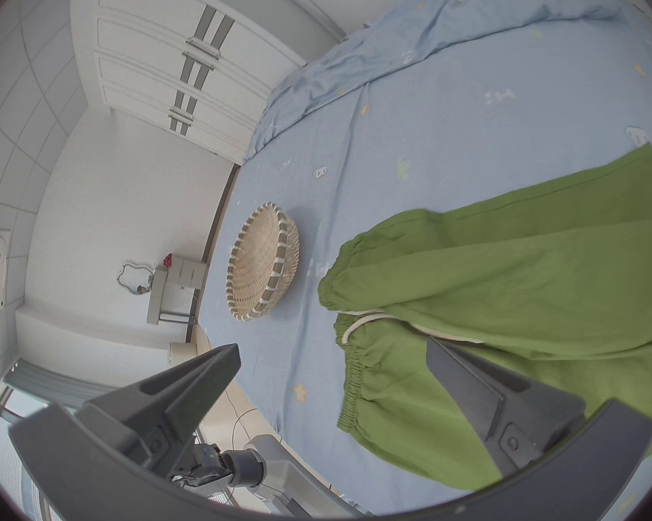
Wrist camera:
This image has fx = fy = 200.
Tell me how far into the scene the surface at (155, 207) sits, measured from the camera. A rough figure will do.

223 centimetres.

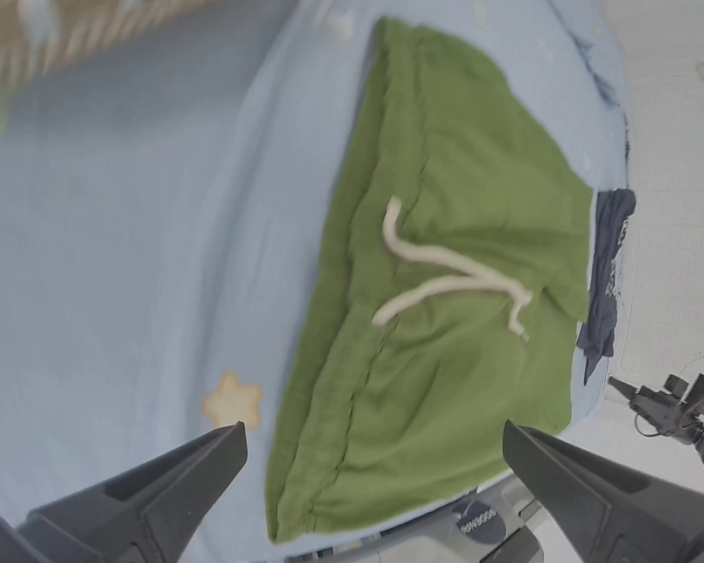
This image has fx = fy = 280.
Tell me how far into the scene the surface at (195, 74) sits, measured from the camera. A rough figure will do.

11 centimetres.

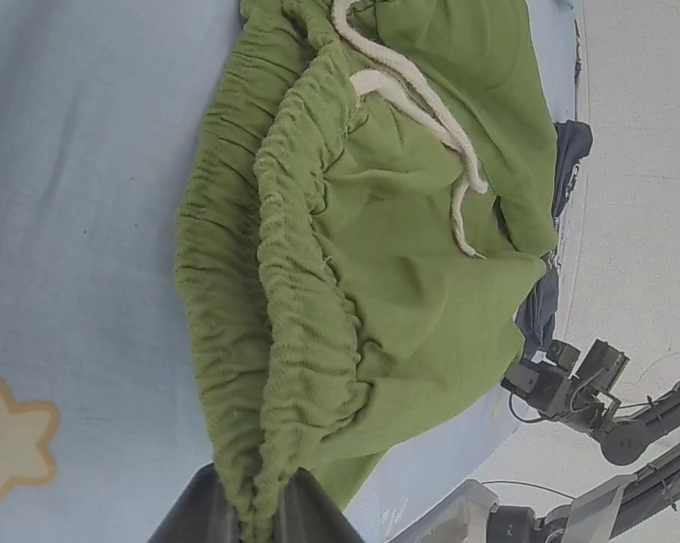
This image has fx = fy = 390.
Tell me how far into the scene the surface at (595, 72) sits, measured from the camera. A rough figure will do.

98 centimetres.

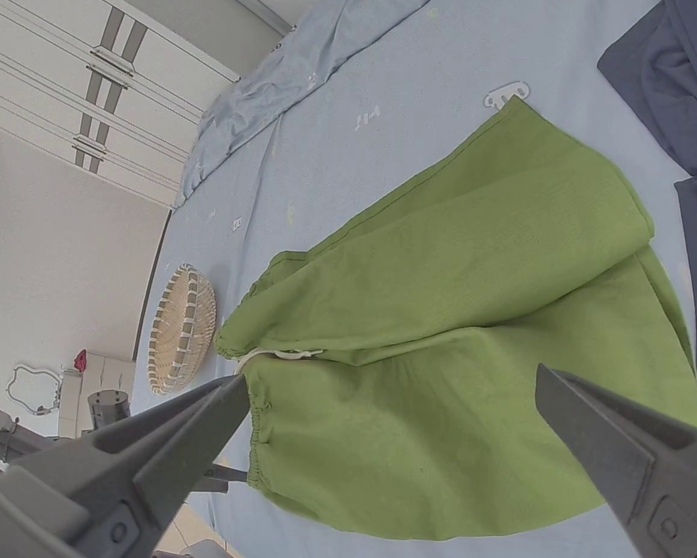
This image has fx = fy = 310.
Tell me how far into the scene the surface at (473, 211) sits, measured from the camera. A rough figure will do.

22 centimetres.

